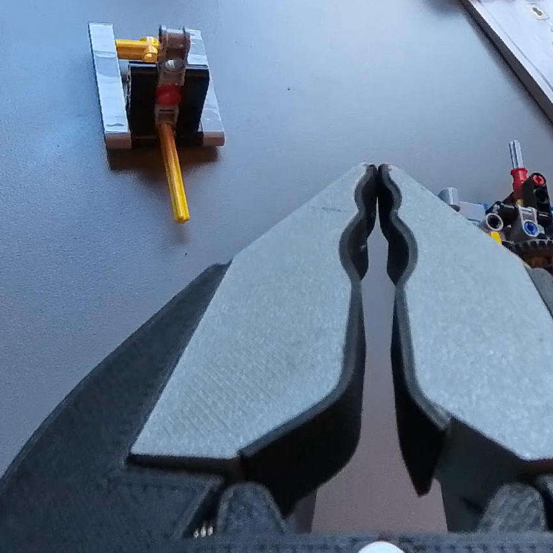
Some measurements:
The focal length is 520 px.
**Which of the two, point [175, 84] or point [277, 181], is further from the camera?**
point [277, 181]

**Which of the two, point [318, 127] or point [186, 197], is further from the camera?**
point [318, 127]

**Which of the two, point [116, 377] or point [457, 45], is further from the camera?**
point [457, 45]

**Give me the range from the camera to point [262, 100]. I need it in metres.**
0.218

